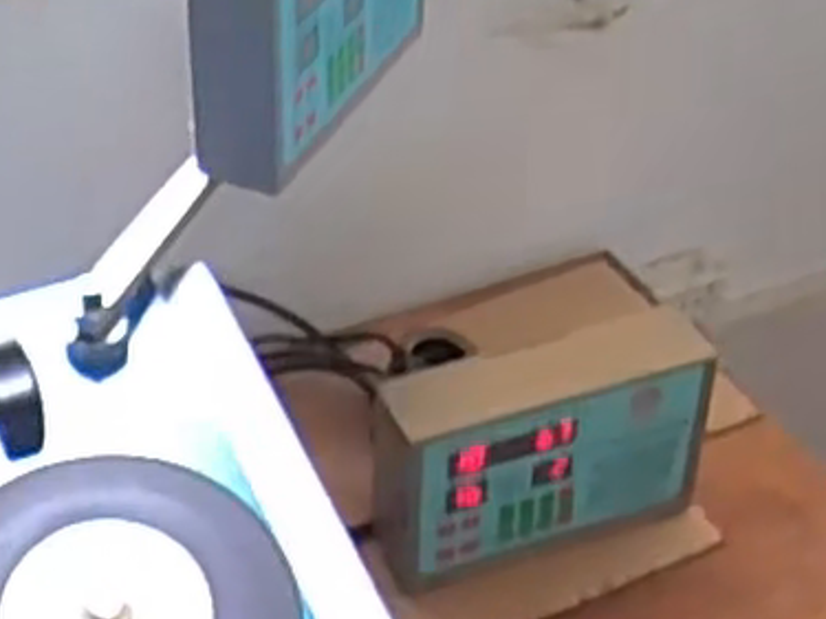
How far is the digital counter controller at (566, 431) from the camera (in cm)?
103.0
